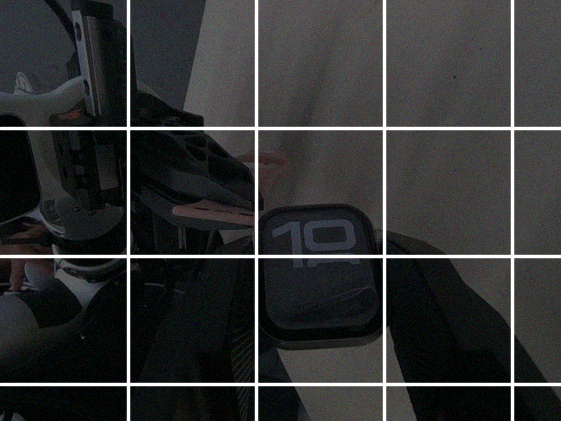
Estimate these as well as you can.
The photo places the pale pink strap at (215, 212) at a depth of 126 mm.
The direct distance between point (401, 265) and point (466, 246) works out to 68 mm.
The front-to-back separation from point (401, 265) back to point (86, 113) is 67 mm.
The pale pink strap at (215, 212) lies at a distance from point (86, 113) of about 77 mm.
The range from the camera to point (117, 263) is 337 mm.
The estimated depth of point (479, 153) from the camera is 134 mm.
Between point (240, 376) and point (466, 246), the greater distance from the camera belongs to point (466, 246).
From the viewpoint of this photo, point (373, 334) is 82 mm away.
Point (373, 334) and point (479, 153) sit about 93 mm from each other.
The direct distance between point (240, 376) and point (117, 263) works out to 311 mm.
